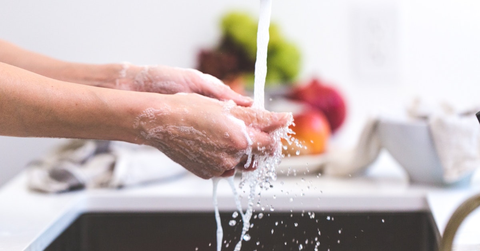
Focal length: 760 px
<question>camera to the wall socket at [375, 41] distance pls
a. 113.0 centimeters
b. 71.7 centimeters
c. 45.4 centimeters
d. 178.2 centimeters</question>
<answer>a</answer>
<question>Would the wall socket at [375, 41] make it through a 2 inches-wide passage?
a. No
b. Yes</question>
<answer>a</answer>
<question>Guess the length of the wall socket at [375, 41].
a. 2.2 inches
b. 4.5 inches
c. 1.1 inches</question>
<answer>b</answer>
